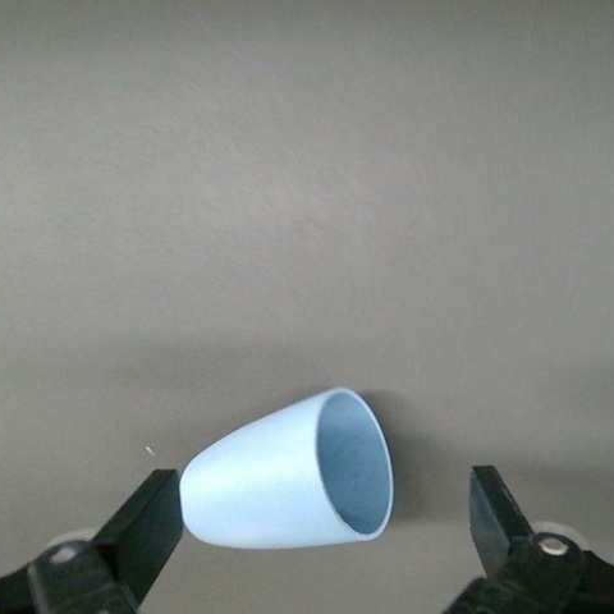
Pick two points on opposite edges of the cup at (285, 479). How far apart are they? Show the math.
Actual span ≈ 6.8 cm
Edges: (278, 411), (293, 546)
Apparent span = √((293 - 278)² + (546 - 411)²) = 136 px
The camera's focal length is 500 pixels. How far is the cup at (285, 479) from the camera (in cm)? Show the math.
Depth = focal length × actual span / apparent span = 500 × 6.8 / 136 = 25.0 cm
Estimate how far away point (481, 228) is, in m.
0.275
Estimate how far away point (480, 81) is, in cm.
26.7
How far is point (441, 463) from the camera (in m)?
0.293
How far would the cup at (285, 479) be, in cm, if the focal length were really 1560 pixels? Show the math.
Depth = focal length × actual span / apparent span = 1560 × 6.8 / 136 = 78.0 cm
